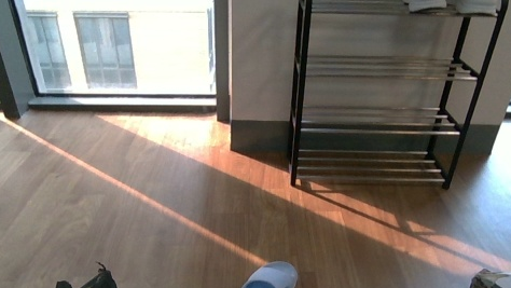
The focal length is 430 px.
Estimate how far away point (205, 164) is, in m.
1.255
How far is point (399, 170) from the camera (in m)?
1.222
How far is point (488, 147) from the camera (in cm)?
132.9
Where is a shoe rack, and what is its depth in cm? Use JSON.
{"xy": [397, 162], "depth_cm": 128.3}
